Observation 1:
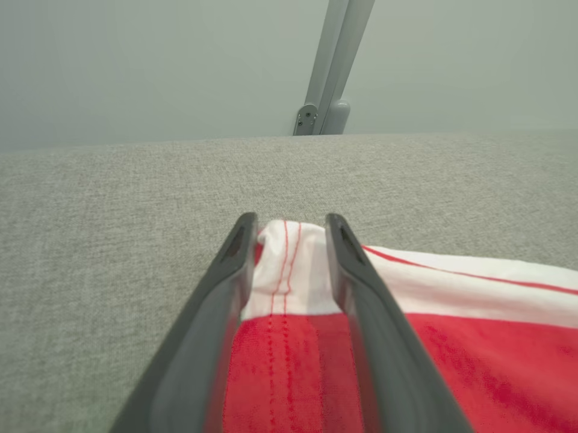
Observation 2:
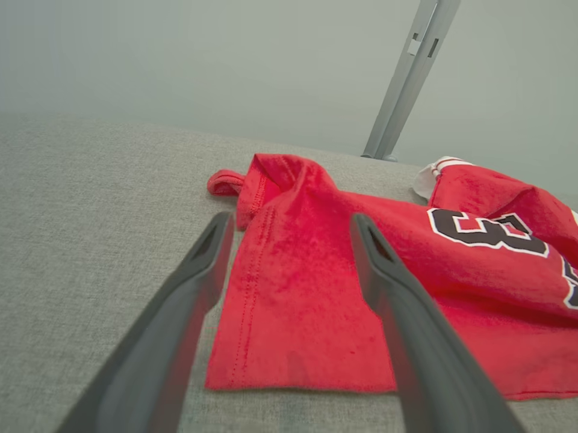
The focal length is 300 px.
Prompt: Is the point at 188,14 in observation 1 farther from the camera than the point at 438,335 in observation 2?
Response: yes

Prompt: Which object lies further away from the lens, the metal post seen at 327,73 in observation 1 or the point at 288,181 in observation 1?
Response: the metal post seen at 327,73 in observation 1

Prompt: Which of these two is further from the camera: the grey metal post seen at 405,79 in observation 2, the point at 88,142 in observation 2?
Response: the grey metal post seen at 405,79 in observation 2

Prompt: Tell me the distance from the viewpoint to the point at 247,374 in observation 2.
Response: 14.7 centimetres

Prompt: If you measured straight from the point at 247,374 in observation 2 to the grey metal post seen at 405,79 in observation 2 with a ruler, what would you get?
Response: 64.6 centimetres

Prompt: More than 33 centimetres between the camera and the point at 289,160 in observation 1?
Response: no

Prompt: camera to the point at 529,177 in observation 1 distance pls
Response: 23.7 centimetres

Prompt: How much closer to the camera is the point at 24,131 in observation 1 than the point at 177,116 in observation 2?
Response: 24.7 centimetres

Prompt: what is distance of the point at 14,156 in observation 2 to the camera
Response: 24.4 centimetres

